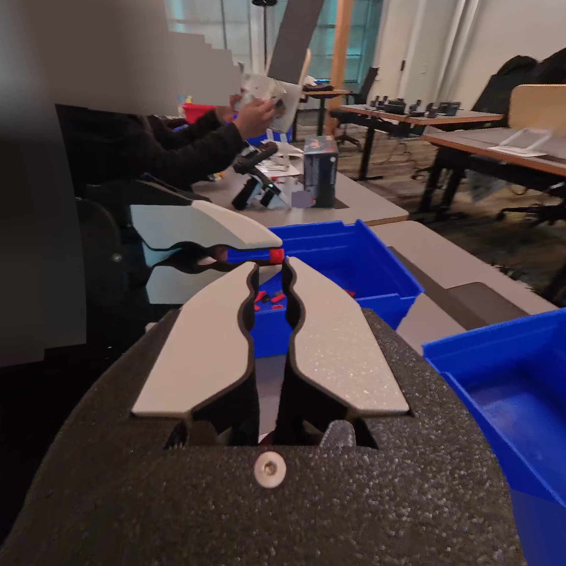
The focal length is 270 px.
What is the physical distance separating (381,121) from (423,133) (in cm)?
50.2

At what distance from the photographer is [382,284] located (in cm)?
42.8

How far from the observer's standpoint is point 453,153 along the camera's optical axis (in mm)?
1841

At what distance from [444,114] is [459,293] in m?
2.224

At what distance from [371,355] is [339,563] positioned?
0.046 metres

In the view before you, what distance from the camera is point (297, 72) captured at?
82.4 cm

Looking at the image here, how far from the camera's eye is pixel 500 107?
2.834m

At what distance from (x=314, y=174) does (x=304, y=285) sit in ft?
2.272

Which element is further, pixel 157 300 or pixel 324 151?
pixel 324 151

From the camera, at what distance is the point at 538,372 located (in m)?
0.368

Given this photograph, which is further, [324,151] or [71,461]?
[324,151]

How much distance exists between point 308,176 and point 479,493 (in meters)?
0.758

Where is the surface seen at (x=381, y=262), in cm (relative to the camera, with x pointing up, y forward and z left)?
(3.3, 43.1, -15.3)

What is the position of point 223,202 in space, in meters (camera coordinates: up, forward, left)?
(0.242, 0.806, 0.181)

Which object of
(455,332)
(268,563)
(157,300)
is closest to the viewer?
(268,563)

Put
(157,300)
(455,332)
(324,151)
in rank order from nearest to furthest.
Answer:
1. (157,300)
2. (455,332)
3. (324,151)

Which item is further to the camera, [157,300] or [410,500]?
[157,300]

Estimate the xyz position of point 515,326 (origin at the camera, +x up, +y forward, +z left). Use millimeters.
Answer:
(-50, 319, -266)

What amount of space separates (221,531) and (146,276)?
170 mm

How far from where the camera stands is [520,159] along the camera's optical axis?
55.07 inches

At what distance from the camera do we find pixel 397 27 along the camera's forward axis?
4.903m

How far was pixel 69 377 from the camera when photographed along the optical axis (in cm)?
27.9

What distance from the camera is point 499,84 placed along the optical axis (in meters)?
2.880
